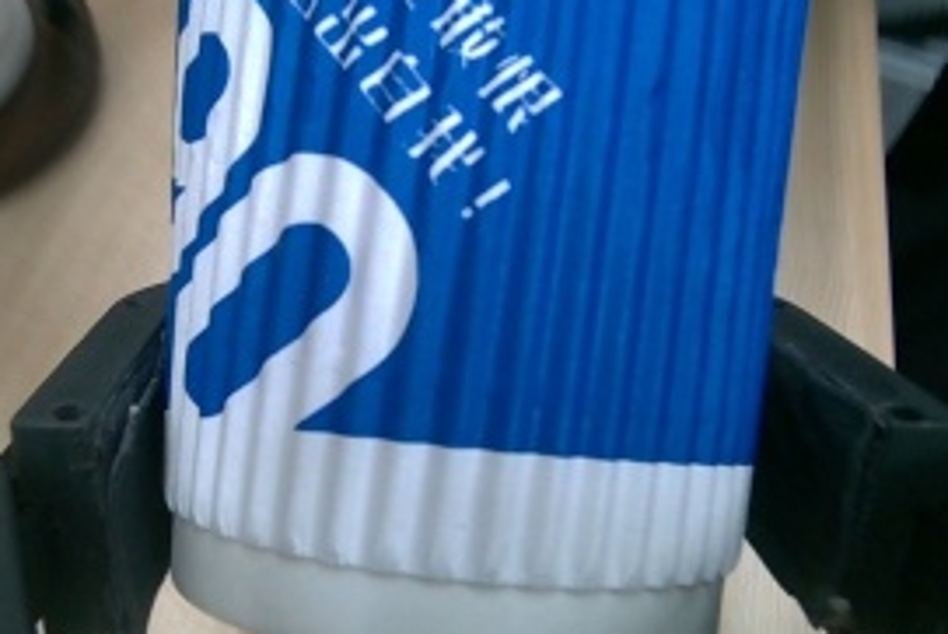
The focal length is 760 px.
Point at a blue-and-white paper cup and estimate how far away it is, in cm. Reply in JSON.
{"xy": [491, 43], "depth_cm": 5.5}
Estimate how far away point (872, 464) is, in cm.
6.1
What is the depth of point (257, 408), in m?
0.06
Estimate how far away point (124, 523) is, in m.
0.07
